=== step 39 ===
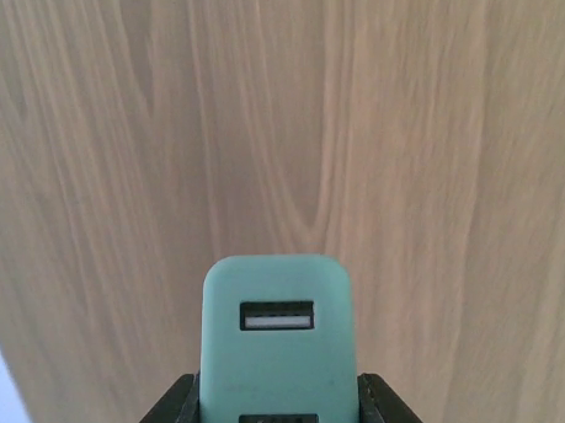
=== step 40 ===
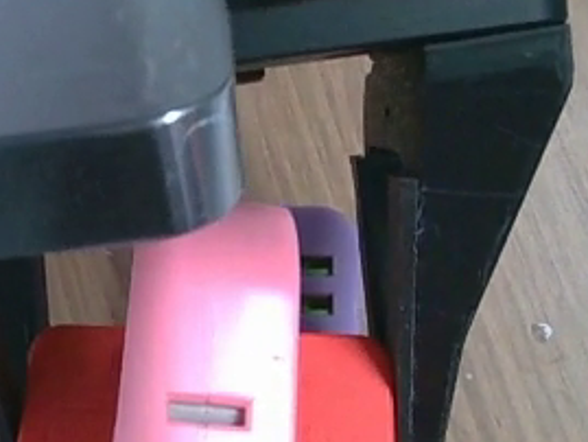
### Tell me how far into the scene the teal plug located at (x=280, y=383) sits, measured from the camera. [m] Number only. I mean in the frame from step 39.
0.082

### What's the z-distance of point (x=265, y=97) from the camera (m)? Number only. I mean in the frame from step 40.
0.255

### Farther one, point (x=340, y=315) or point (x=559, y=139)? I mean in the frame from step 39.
point (x=559, y=139)

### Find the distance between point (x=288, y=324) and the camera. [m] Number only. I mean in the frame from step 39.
0.086

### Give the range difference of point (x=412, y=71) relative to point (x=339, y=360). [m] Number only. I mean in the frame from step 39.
0.078

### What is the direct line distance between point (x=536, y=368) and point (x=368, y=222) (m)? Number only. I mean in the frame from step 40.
0.104

